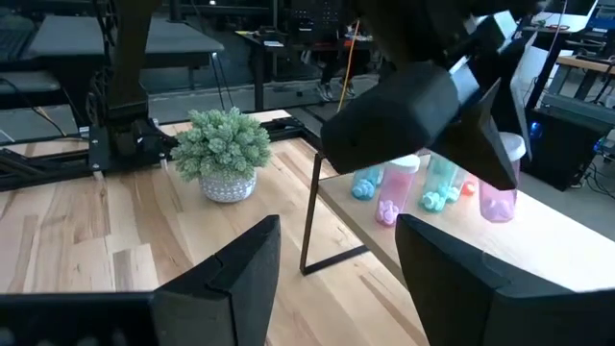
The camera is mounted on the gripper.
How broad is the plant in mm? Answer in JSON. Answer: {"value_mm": 144}
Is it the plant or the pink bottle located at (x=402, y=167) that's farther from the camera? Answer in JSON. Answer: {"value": "plant"}
